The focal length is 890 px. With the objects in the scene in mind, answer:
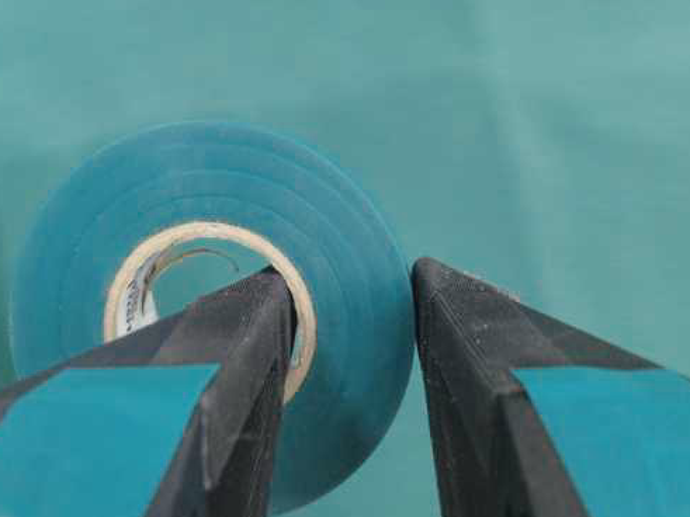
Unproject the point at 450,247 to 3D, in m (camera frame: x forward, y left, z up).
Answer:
(0.237, -0.028, 0.003)

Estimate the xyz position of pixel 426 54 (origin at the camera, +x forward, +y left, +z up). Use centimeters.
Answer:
(23.9, -2.2, 5.4)

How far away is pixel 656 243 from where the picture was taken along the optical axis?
0.234m

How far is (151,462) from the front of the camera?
73 mm

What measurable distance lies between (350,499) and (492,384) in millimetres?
154

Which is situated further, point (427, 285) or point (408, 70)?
point (408, 70)

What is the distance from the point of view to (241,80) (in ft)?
0.792

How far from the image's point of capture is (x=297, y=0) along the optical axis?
0.794 feet

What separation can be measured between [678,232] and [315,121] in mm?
98

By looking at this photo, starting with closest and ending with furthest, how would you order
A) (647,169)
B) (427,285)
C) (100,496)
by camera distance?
(100,496) < (427,285) < (647,169)

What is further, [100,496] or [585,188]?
[585,188]

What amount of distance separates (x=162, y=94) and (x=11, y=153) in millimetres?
44

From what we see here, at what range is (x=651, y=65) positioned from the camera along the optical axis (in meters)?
0.237

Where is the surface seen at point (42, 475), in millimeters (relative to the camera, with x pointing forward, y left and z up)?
(71, 24, -17)

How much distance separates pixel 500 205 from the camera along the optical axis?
237 millimetres

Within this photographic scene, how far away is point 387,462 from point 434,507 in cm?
1.7

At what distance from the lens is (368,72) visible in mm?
240

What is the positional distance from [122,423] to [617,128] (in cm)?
18.9

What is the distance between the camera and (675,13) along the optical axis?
0.237 metres

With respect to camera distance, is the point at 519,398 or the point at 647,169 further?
the point at 647,169

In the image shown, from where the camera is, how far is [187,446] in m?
0.076

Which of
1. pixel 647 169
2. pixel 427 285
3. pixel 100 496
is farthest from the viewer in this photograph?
pixel 647 169

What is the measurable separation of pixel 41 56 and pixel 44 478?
197mm
